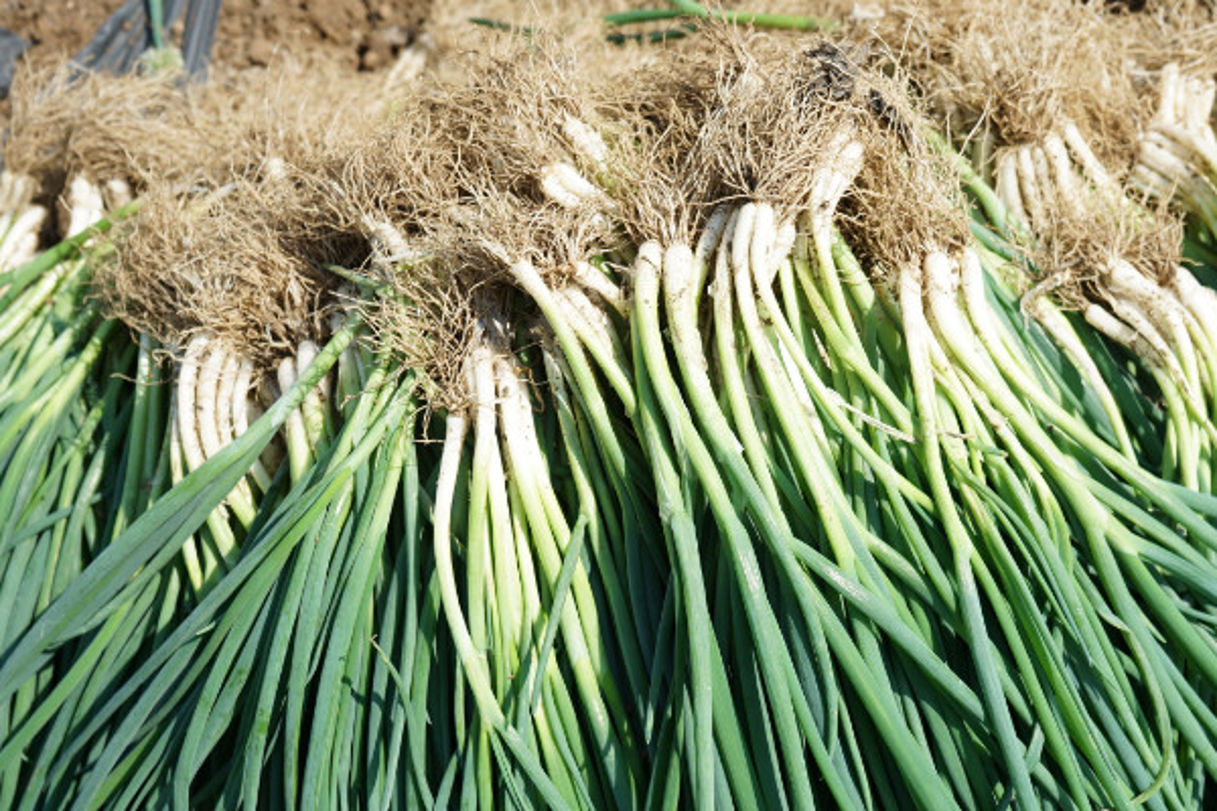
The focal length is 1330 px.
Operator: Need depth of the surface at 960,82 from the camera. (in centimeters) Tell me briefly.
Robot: Maybe 95.7 centimetres.
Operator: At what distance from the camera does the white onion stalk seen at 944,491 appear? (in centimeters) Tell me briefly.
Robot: Approximately 75.2 centimetres.
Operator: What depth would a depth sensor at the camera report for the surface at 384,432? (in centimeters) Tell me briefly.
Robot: 82.4 centimetres from the camera.
